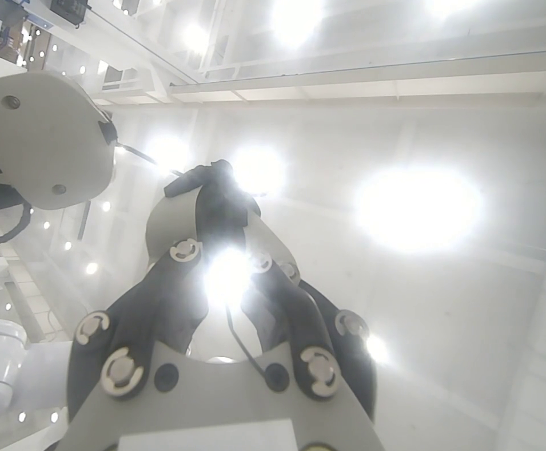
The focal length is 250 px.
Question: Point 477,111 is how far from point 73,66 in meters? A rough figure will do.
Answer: 8.3

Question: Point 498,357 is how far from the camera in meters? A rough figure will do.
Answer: 5.0

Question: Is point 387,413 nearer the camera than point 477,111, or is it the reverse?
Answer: point 477,111

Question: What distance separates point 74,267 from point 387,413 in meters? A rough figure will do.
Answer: 7.3

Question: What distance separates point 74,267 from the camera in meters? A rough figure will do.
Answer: 5.8

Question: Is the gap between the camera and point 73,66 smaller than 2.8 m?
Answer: no

